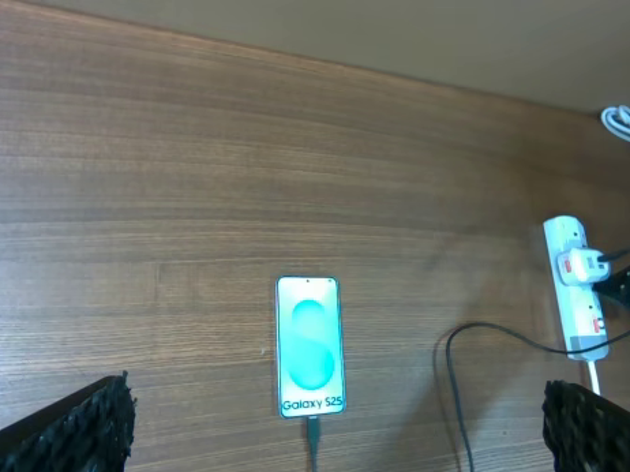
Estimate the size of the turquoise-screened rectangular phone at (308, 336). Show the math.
Actual span ≈ 14.4 cm
Edges: (306, 277), (312, 415)
Span in the image = √((312 - 306)² + (415 - 277)²) = 138 px
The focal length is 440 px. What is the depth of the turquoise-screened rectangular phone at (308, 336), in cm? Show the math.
Distance from the camera = focal length · actual span / span in the image = 440 · 14.4 / 138 = 45.9 cm
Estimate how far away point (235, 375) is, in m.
0.44
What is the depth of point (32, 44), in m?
0.46
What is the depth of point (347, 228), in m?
0.54
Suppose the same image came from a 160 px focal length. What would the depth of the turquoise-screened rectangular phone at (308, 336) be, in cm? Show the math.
Distance from the camera = focal length · actual span / span in the image = 160 · 14.4 / 138 = 16.7 cm
